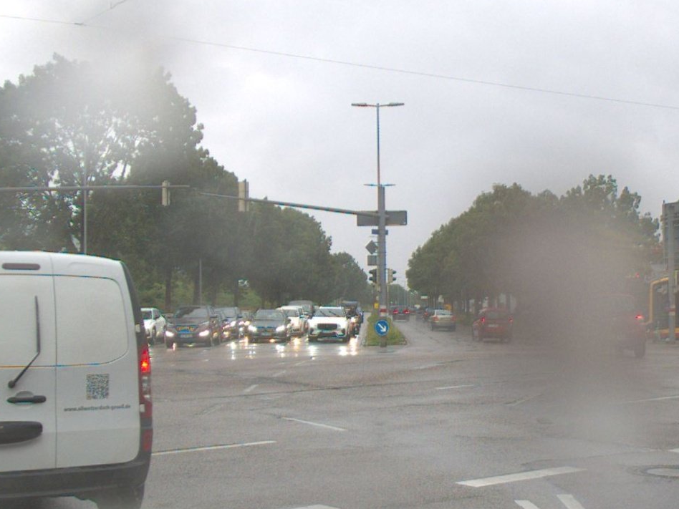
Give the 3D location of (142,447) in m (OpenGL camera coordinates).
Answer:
(-1.24, -1.16, -7.30)

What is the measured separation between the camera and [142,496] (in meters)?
7.25

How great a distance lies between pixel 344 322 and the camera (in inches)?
2187

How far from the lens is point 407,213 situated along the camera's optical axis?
159 feet

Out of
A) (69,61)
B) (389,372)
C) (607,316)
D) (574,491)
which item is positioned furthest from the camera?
(69,61)

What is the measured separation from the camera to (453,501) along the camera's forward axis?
880cm

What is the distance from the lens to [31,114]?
54827 millimetres

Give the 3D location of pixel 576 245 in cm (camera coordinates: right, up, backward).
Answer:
(1451, 50, -7020)

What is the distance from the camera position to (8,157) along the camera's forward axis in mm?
55261

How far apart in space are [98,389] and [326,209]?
1575 inches

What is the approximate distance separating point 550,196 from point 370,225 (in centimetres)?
2538

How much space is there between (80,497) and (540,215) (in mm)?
64204

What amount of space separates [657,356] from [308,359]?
7967mm

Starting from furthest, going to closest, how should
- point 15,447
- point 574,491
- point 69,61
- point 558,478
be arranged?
point 69,61, point 558,478, point 574,491, point 15,447

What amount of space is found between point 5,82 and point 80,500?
179ft

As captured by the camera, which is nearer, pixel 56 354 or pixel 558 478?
pixel 56 354

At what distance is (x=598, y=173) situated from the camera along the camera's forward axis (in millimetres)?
76302

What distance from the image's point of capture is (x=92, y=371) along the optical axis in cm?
712

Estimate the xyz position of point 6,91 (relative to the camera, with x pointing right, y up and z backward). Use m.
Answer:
(-16.48, 7.70, -58.52)

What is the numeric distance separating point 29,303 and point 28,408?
1.94ft

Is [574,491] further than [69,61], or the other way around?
[69,61]

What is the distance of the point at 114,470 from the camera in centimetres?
717

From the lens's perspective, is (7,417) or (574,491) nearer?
(7,417)
